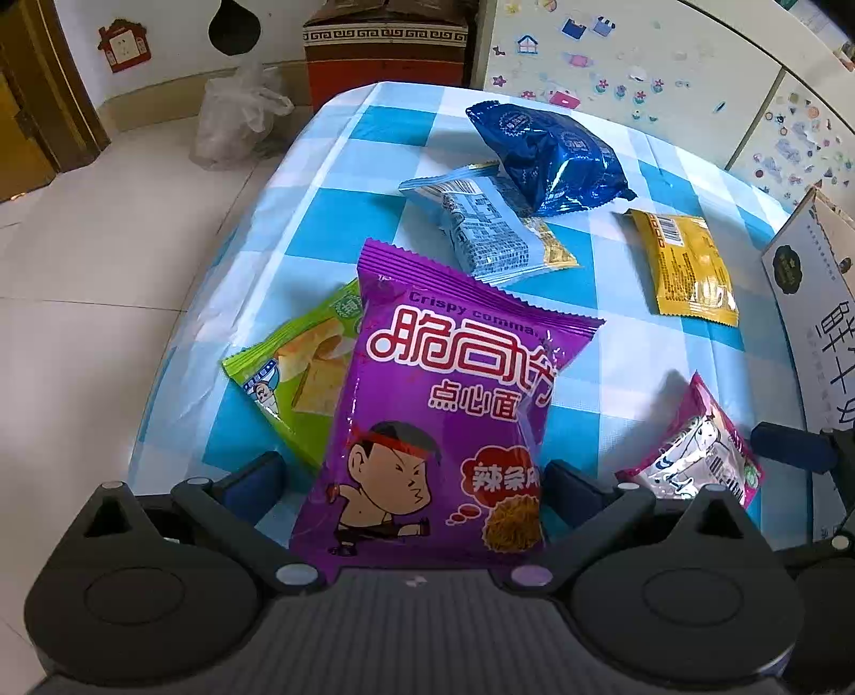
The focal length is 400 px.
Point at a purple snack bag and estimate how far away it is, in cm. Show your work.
Position in the image: (428, 476)
Edges: (338, 406), (534, 461)
Span in pixels = sqrt((534 - 338)^2 + (461 - 406)^2) = 204 px
Physical span ≈ 6.2 cm
Distance = focal length * physical span / span in pixels = 400 * 6.2 / 204 = 12.2 cm
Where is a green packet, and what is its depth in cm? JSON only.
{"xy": [292, 375], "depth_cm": 15.2}
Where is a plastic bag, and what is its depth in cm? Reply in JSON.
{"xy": [241, 105], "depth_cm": 49.7}
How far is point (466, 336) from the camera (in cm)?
12.0
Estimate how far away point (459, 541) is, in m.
0.107
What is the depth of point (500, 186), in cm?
19.7
